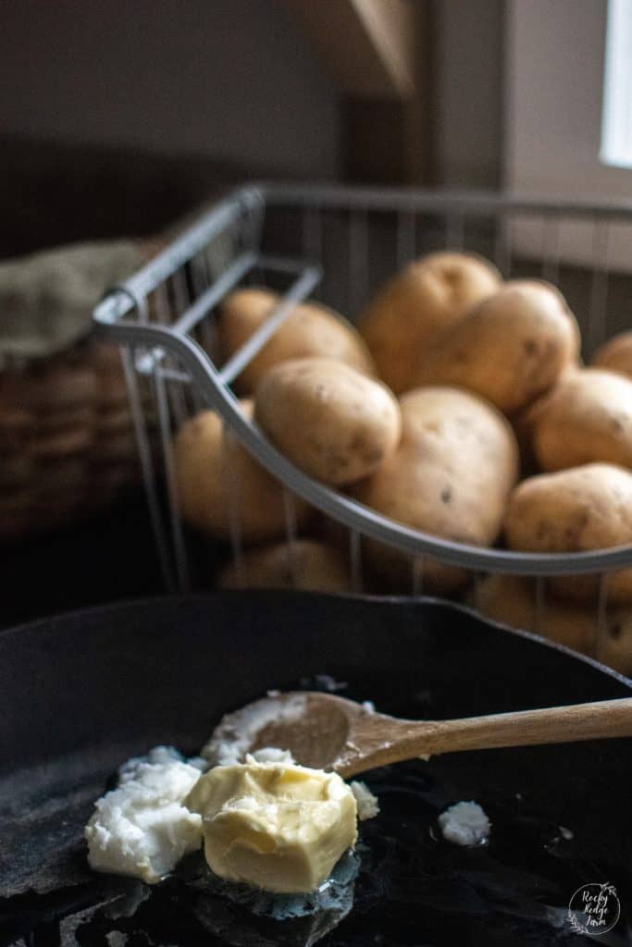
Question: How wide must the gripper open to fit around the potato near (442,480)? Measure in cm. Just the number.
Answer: 5.7

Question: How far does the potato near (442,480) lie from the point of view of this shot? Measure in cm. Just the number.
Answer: 73.5

